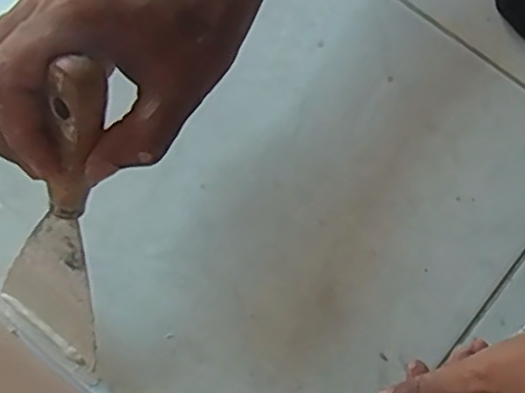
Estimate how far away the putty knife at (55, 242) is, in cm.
31.4
